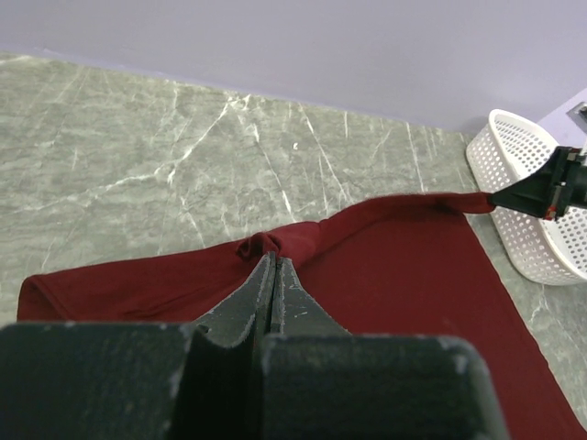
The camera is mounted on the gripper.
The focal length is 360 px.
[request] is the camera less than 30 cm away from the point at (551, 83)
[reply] No.
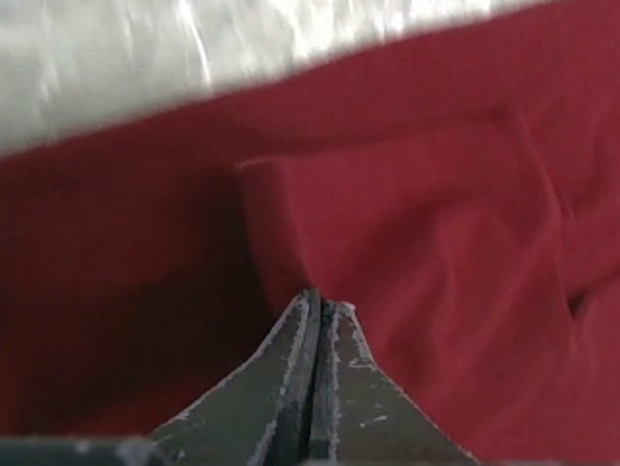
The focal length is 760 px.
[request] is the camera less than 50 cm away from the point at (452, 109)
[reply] Yes.
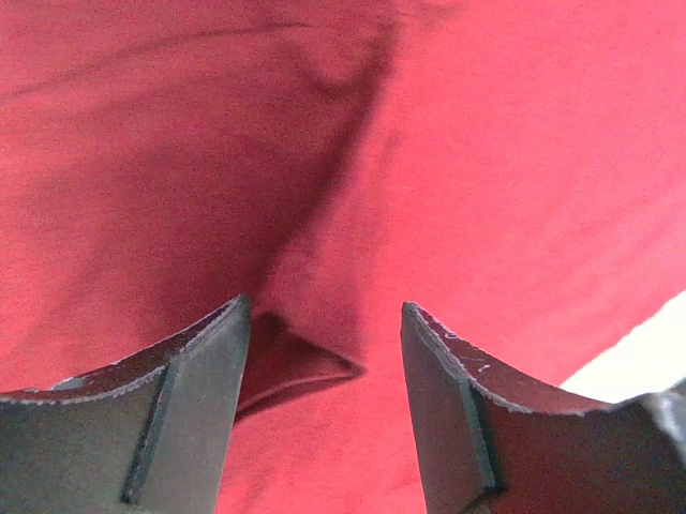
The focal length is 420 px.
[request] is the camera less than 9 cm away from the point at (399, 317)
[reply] No.
